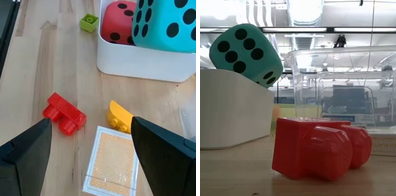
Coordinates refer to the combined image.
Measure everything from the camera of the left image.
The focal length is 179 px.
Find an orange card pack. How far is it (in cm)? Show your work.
Position in the image: (111, 160)
Edge pixels: (89, 158), (138, 170)
Size in pixels = sqrt((138 - 89)**2 + (170 - 158)**2) = 50 px
Actual size ~ 6.6 cm
Depth = focal length * actual size / size in pixels = 179 * 6.6 / 50 = 23.6 cm
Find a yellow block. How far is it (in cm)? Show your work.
Position in the image: (118, 115)
Edge pixels: (117, 129), (122, 107)
Size in pixels = sqrt((122 - 117)**2 + (129 - 107)**2) = 23 px
Actual size ~ 3.6 cm
Depth = focal length * actual size / size in pixels = 179 * 3.6 / 23 = 28.0 cm
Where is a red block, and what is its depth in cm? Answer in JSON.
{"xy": [64, 114], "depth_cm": 25.8}
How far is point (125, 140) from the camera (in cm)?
25.6
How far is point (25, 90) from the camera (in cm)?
31.0
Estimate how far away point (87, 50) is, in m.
0.368
